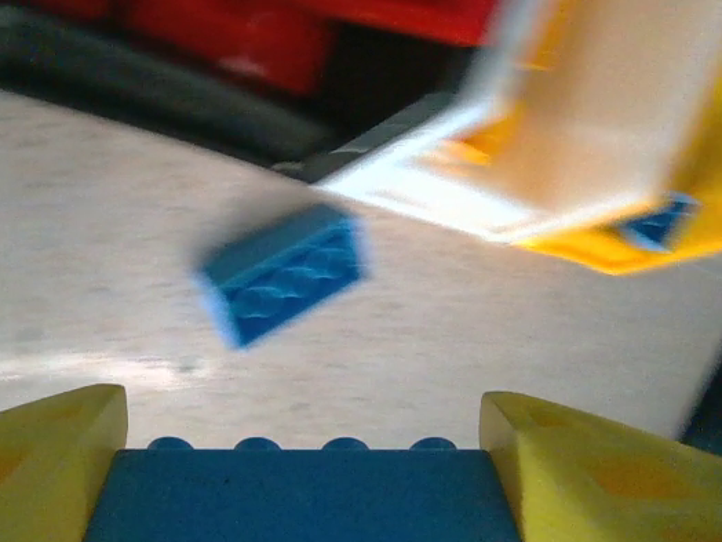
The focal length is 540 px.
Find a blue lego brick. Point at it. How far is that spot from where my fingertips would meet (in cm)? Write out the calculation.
Where the fingertips would meet: at (302, 417), depth: about 9.3 cm
Blue lego brick: at (265, 279), depth: about 20.1 cm
Forward = object depth - fingertip depth = 20.1 - 9.3 = 10.8 cm
Right of the fingertips: about -1.2 cm
Down from the fingertips: about -1.2 cm
Total distance = sqrt(forward^2 + right^2 + down^2) = sqrt(10.8^2 + (-1.2)^2 + (-1.2)^2) = 10.9 cm
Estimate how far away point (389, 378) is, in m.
0.296
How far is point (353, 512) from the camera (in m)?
0.076
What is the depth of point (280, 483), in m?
0.080
